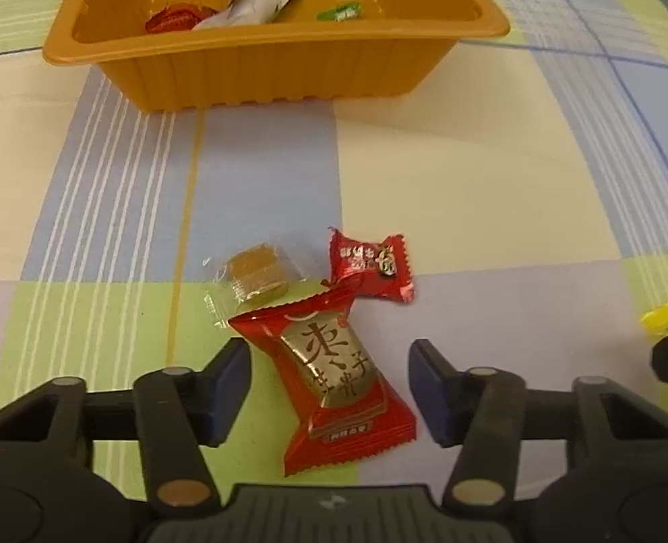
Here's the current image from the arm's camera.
What's the distance from my viewpoint to the tabletop at 8,178?
22.2cm
Please report how much more distance separates the camera from the orange tray at 278,70 than from the big red packet at 338,388.
6.4cm
How far back from the lens is the spot at 648,218?
24.9cm
Work out how far the spot at 197,490 is from the camera's viewpoint.
6.4cm
Which would the camera see as farther away: the spot at 282,68 or the spot at 583,61?
the spot at 583,61
What's the straight distance from the big red packet at 338,388 over to the orange tray at 278,70?
15.1cm
How far is the spot at 583,61 from the spot at 391,445?
30.3cm
please estimate depth for the spot at 315,170
24.1cm
